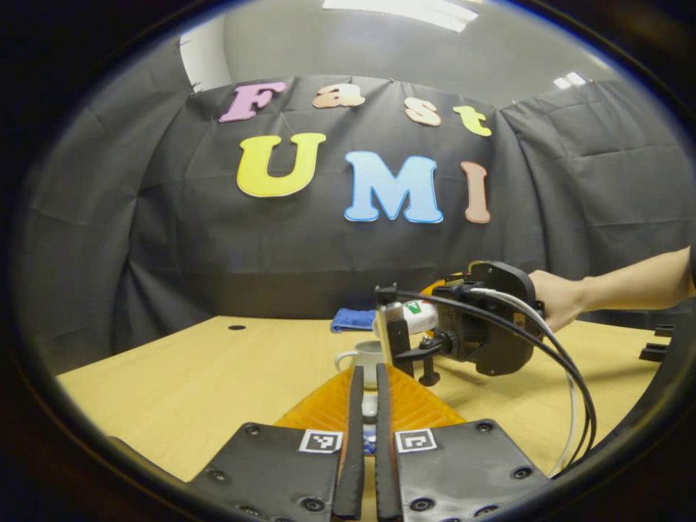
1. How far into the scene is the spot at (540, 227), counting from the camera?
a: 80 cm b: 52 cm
a
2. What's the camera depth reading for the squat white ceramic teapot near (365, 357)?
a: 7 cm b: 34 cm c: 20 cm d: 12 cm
b
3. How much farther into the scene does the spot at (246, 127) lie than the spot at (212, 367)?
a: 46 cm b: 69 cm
a
